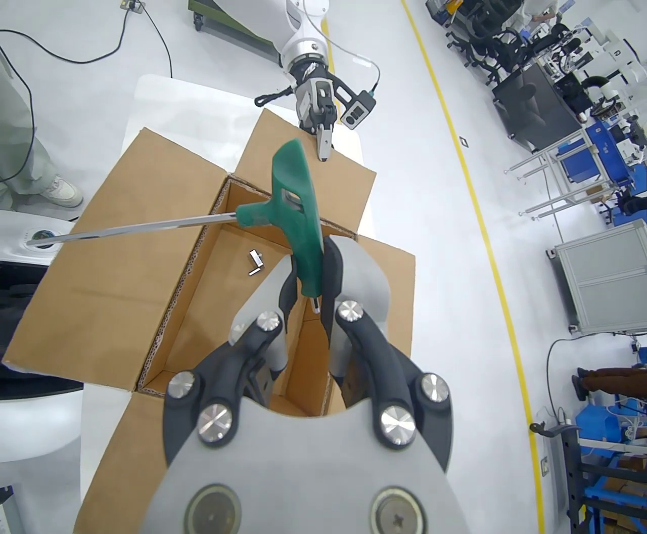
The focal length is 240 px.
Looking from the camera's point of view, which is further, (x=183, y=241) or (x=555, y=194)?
(x=555, y=194)

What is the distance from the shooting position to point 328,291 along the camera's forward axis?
0.102 m

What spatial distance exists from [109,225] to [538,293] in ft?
9.758

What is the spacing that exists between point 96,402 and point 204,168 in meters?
0.392

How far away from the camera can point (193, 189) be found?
33.0 cm

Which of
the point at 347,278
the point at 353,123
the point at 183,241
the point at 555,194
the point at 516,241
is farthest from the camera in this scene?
the point at 555,194

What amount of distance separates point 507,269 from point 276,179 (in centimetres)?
249.5

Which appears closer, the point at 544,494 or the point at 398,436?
the point at 398,436

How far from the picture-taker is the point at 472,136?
2361mm

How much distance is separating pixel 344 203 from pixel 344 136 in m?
0.375

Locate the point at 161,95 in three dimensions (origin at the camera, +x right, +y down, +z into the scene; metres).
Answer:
(-0.344, -0.360, 0.513)

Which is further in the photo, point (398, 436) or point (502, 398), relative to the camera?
point (502, 398)

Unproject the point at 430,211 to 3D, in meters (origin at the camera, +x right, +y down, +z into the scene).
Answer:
(0.823, -0.337, 1.726)

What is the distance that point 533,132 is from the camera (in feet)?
8.946

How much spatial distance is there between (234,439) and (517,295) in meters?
2.568

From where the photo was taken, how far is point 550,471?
1.575 metres

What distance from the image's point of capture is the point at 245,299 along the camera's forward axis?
0.466 metres

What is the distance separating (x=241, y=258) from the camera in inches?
19.06

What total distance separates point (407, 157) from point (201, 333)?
1861 millimetres

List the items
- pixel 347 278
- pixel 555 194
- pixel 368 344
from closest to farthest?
1. pixel 368 344
2. pixel 347 278
3. pixel 555 194

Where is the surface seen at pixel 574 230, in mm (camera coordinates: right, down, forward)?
(3434, -358, 2943)

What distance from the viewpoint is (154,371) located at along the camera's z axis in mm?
299

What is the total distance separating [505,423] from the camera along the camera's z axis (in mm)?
1493
